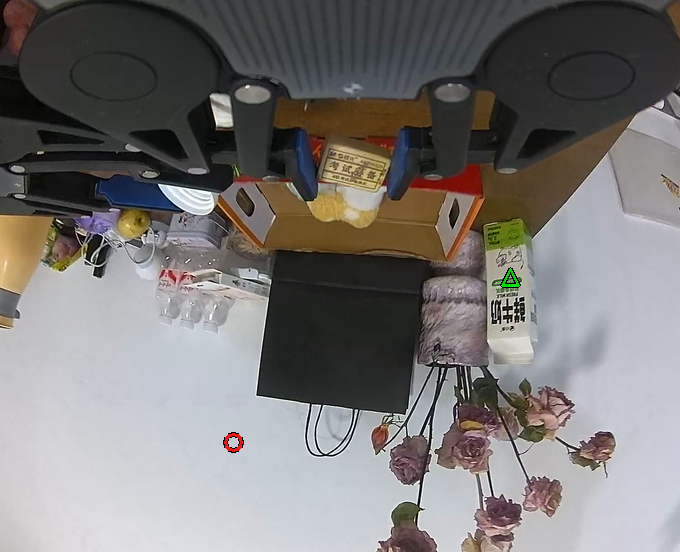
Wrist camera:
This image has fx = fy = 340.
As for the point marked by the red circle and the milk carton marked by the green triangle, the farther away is the point marked by the red circle.
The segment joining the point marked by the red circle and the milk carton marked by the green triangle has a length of 0.617 m.
